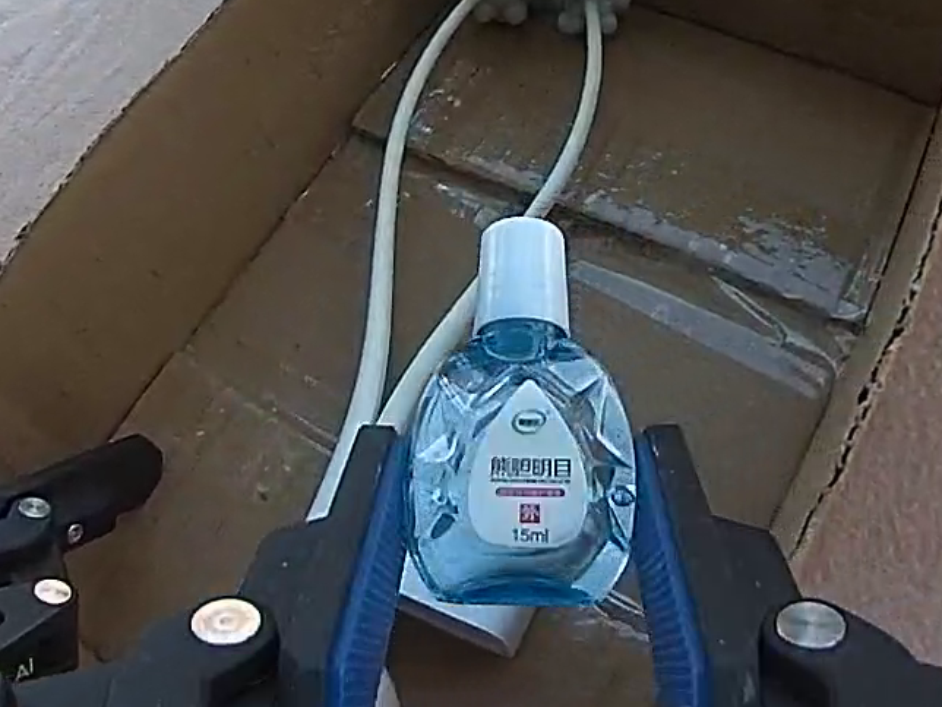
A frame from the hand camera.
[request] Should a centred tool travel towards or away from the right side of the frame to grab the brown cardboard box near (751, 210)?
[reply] towards
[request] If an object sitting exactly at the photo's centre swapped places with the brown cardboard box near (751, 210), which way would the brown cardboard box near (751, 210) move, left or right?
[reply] left
